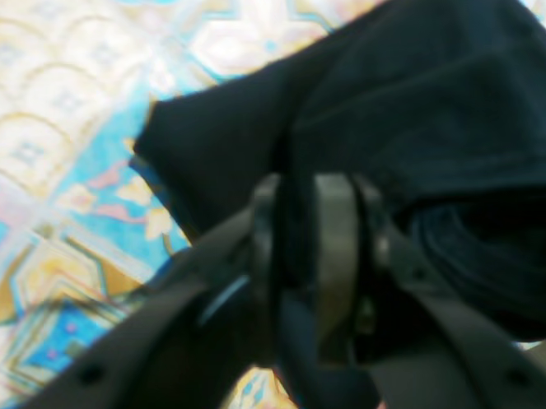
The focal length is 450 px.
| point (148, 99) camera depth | 22.9 cm |
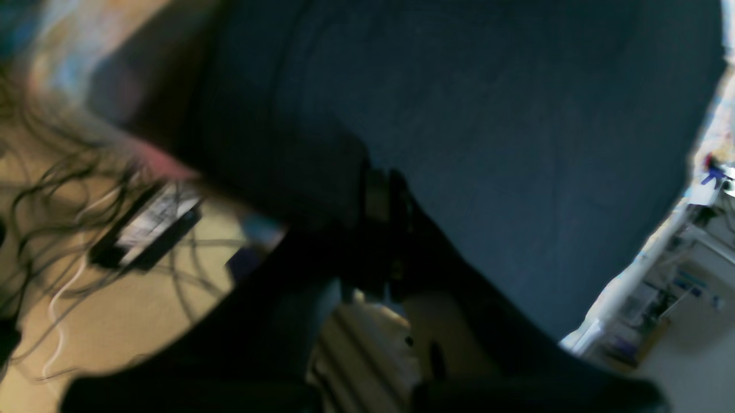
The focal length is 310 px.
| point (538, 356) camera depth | 5.5 cm |
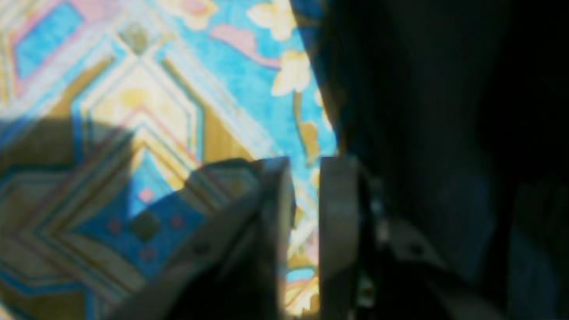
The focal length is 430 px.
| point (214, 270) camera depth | 8.1 cm |
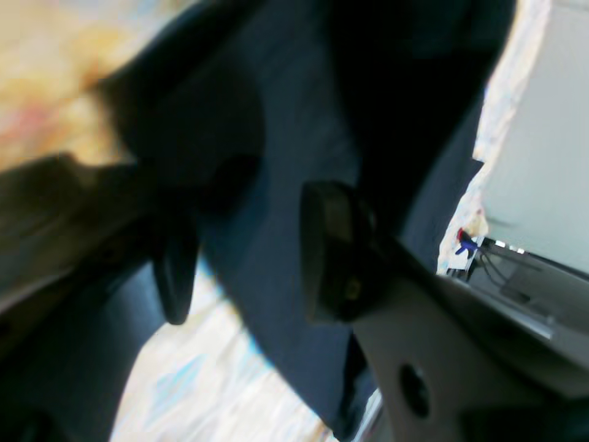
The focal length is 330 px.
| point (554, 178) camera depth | 80.7 cm |
